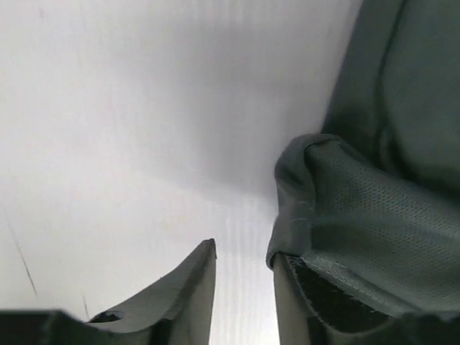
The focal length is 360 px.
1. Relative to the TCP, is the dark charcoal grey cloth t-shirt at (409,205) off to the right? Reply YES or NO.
YES
